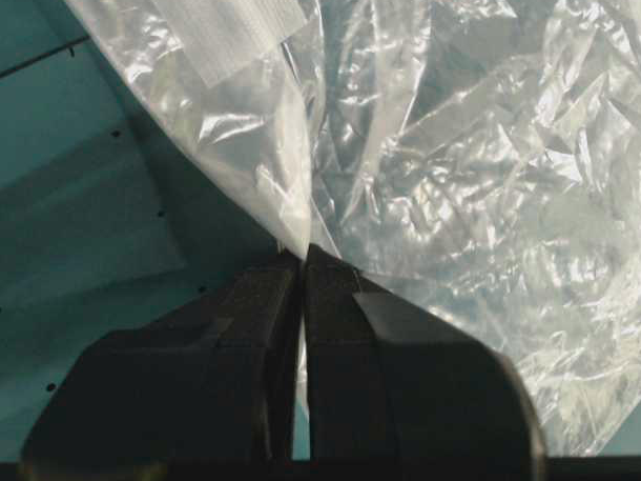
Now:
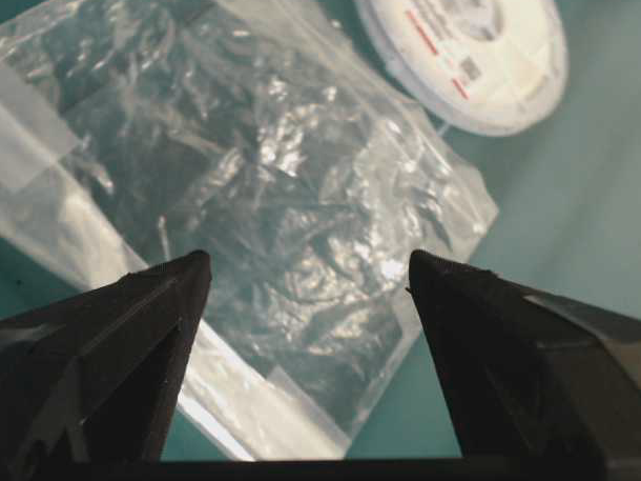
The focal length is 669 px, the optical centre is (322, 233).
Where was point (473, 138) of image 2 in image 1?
out of view
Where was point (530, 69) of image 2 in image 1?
out of view
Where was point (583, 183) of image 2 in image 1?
out of view
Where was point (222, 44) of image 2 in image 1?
out of view
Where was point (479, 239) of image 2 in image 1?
out of view
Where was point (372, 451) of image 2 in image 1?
out of view
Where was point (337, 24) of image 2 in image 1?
out of view
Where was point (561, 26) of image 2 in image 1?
out of view
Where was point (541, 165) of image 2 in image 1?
out of view
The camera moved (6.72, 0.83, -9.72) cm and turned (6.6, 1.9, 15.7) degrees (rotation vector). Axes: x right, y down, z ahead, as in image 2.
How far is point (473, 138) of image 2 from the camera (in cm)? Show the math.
In image 1: out of view, so can't triangulate
Estimated depth ≈ 39.7 cm
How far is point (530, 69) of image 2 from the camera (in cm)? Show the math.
In image 1: out of view, so can't triangulate
Estimated depth ≈ 43.2 cm
